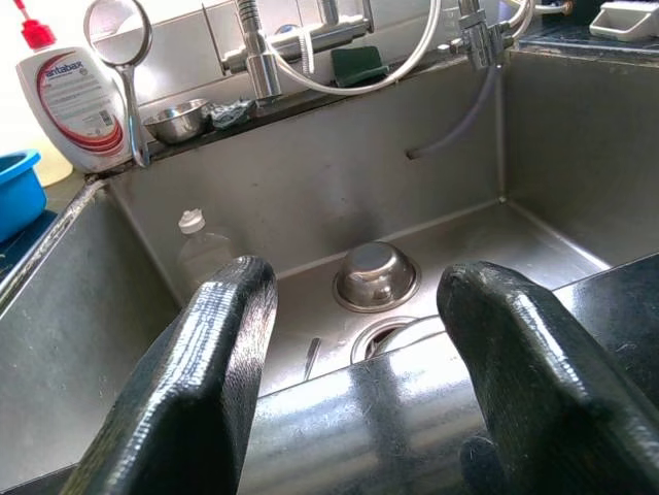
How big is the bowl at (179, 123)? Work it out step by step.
True size ~ 7.1 cm
Edges: (151, 133), (207, 114)
Apparent size = sqrt((207 - 151)**2 + (133 - 114)**2) = 59 px
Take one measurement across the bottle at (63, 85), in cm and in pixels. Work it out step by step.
True size ~ 8.8 cm
Edges: (30, 106), (98, 63)
Apparent size = sqrt((98 - 30)**2 + (106 - 63)**2) = 80 px
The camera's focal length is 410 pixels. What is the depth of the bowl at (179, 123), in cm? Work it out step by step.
Depth = focal length * true size / apparent size = 410 * 7.1 / 59 = 49.3 cm
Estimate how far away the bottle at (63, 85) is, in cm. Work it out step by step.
Depth = focal length * true size / apparent size = 410 * 8.8 / 80 = 45.1 cm
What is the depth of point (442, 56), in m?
0.535
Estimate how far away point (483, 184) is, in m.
0.625
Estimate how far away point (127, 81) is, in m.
0.485
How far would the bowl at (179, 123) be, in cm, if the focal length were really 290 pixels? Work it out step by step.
Depth = focal length * true size / apparent size = 290 * 7.1 / 59 = 34.9 cm
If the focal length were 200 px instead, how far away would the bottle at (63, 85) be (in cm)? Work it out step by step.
Depth = focal length * true size / apparent size = 200 * 8.8 / 80 = 22.0 cm
